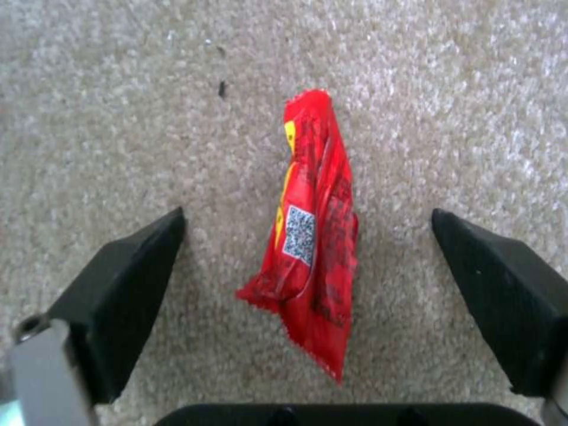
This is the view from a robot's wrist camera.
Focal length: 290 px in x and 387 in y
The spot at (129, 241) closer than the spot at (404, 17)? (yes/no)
yes

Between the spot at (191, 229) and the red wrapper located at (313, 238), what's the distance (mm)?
52 millimetres

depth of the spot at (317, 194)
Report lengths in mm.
103 millimetres

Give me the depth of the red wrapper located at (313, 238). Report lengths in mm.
101 millimetres

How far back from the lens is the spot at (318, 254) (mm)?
106 millimetres

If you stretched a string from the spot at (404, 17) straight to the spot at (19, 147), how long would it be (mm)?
170 millimetres

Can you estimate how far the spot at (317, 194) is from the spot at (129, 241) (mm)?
64 millimetres

